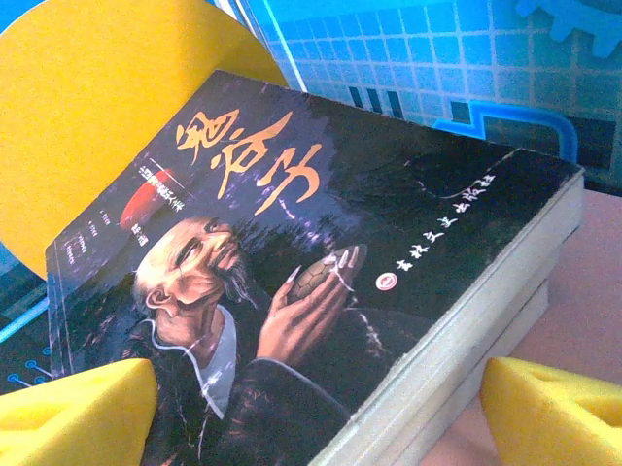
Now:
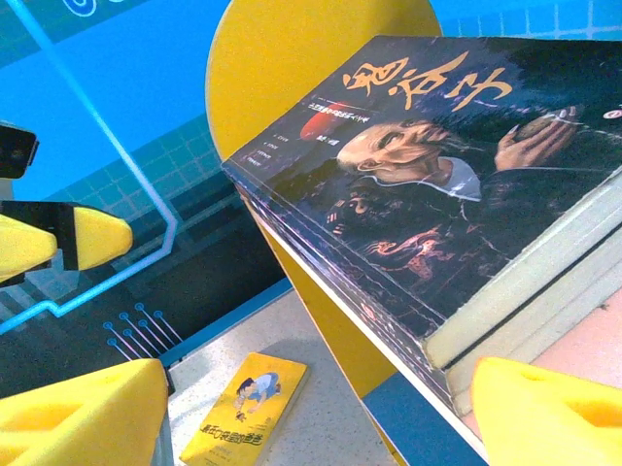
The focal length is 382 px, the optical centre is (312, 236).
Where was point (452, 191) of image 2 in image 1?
[206, 385]
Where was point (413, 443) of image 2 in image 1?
out of view
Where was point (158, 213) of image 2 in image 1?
hidden
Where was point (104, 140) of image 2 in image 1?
out of view
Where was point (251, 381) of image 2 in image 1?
hidden
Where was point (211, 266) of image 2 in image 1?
hidden
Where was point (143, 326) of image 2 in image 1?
hidden
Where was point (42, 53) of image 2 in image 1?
out of view
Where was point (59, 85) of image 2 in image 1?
out of view
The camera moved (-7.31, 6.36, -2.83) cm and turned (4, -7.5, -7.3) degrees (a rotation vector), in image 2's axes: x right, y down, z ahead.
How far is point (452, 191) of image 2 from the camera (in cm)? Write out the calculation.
Match in image 1: (206, 385)
Lens distortion: small
With the camera's turn undone = (206, 385) rotated by (-4, 7.5, 7.3) degrees = (236, 400)
Shift in x = 236 - 452 = -216 px
Pixels from centre = 236 - 312 = -76 px
Depth = (focal length * move right - pixels from centre * move ahead) / shift = (382 * (-7.31) - (-76) * (-2.83)) / (-216) = (-2792.42 - 215.08) / (-216) = -3007.5 / (-216) = 13.9 cm
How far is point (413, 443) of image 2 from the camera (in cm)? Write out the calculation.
Match in image 1: out of view, so can't triangulate
Depth ≈ 36.0 cm
